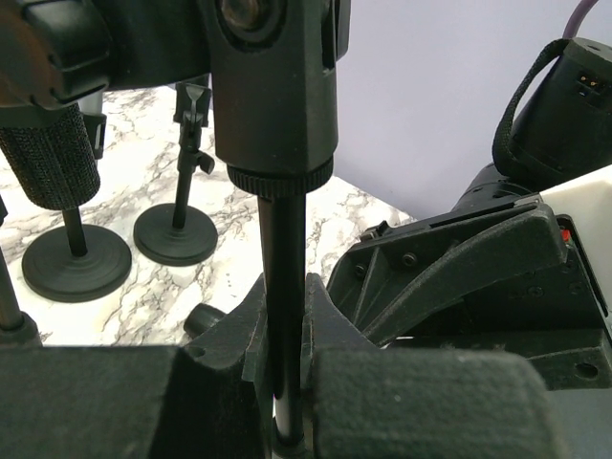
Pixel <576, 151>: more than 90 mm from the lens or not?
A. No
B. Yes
B
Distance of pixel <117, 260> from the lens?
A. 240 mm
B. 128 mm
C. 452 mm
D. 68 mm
C
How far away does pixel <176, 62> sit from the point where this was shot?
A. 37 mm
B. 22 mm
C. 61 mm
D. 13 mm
C
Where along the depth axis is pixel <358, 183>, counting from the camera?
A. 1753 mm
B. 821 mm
B
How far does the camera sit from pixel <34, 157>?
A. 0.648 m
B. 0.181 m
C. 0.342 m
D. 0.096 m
B
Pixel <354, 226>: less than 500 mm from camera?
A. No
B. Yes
A
